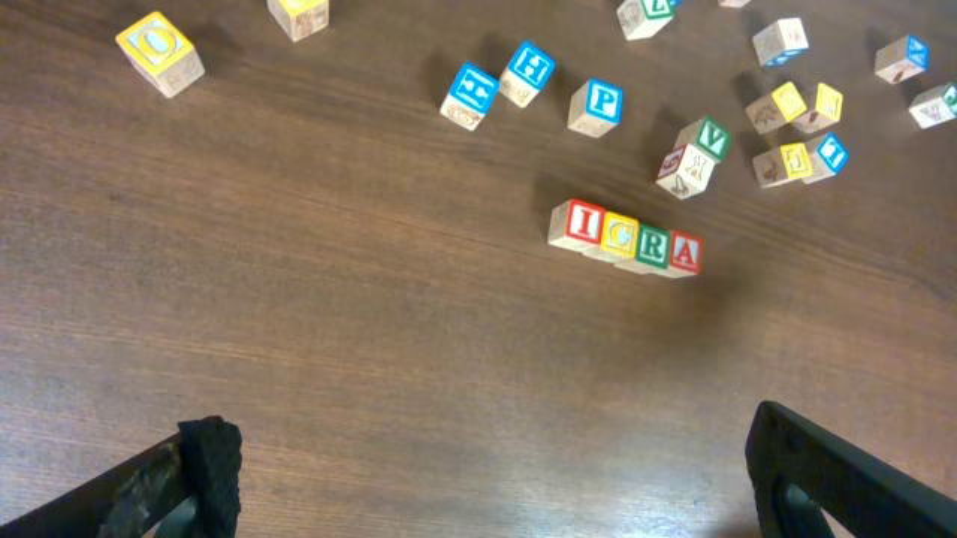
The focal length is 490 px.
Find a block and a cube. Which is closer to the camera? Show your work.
Block: at (160, 53), depth ≈ 28.7 cm
Cube: at (530, 69), depth ≈ 36.3 cm
Depths: 28.7 < 36.3
Closer: block
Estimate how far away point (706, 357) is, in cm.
41.3
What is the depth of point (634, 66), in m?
0.431
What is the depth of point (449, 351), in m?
0.348
